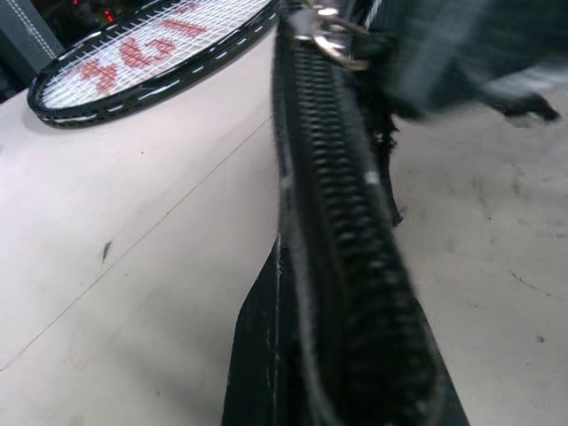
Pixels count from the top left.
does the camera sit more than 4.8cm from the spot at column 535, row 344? yes
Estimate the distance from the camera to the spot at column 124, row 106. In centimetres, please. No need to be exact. 32
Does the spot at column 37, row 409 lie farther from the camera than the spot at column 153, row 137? no
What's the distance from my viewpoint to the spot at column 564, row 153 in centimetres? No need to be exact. 17
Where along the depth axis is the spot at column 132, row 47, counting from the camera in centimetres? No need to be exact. 41
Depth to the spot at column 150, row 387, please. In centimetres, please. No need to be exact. 15
